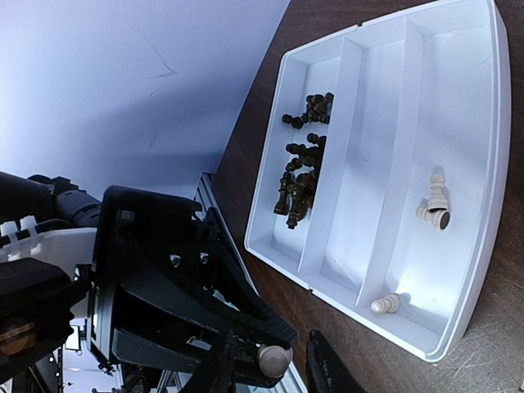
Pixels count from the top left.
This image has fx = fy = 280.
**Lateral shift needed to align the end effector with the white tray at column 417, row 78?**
Best guess: 13 centimeters to the right.

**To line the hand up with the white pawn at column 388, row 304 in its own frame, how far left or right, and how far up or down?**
Move the gripper 10 centimeters to the right and 7 centimeters down.

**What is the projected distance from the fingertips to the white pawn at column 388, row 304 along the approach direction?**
The white pawn at column 388, row 304 is 8 centimeters ahead.

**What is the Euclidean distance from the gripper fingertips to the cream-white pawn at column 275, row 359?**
That's about 1 centimeter.

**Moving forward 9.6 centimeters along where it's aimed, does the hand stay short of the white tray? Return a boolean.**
true

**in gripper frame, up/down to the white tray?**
Nudge it 10 centimeters up.

